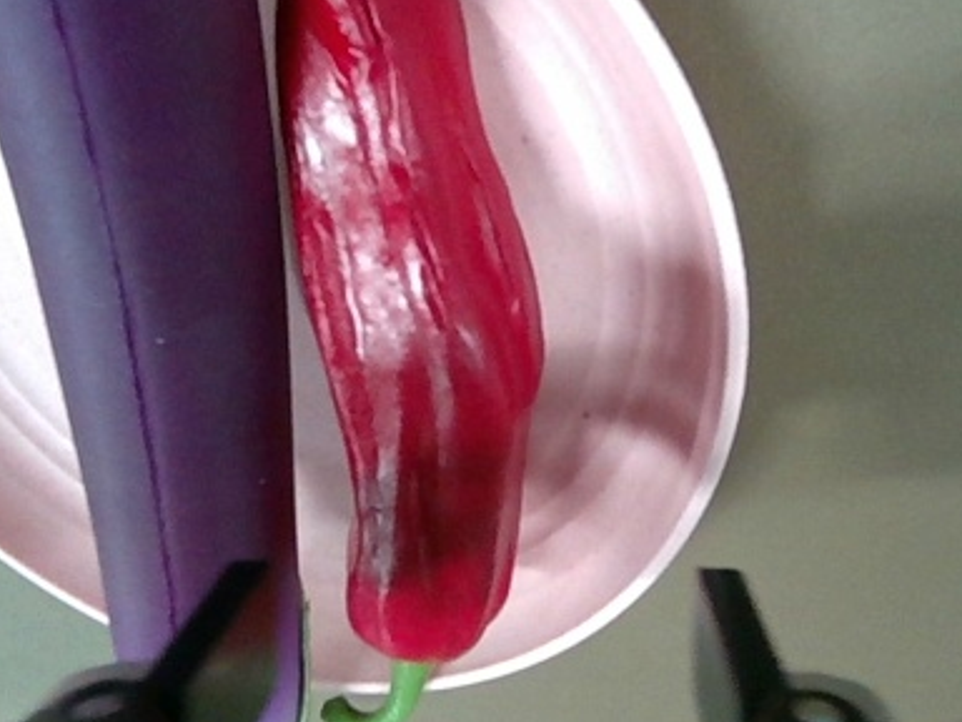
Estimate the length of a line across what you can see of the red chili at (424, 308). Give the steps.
Real size ≈ 3.5 cm
Edge pixels: (312, 317), (537, 300)
Apparent size = √((537 - 312)² + (317 - 300)²) = 226 px
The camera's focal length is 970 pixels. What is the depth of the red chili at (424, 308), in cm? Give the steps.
Depth = focal length · real size / apparent size = 970 · 3.5 / 226 = 15.0 cm
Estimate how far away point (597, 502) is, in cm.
18.6
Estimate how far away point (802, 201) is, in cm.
16.4
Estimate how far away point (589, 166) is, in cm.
15.6
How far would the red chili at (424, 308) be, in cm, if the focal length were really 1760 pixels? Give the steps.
Depth = focal length · real size / apparent size = 1760 · 3.5 / 226 = 27.3 cm
